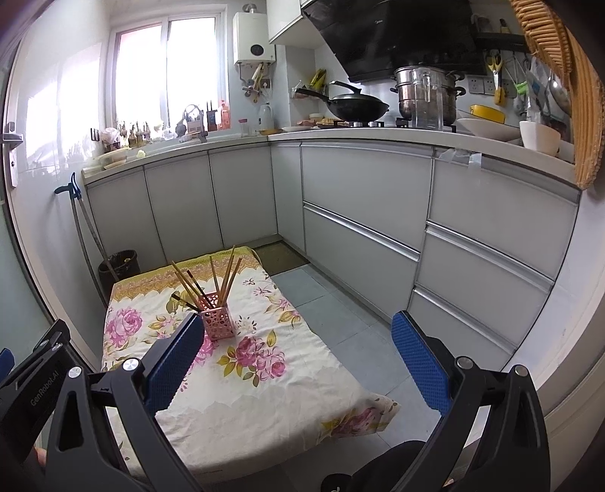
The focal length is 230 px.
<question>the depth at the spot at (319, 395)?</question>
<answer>39.1 cm</answer>
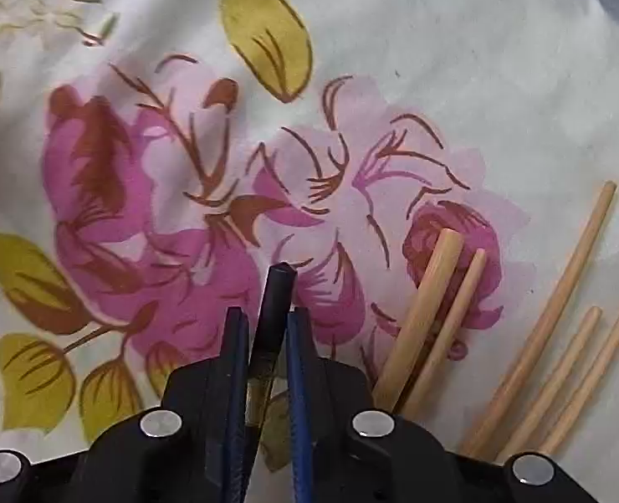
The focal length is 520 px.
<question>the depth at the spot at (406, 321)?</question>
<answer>14.6 cm</answer>
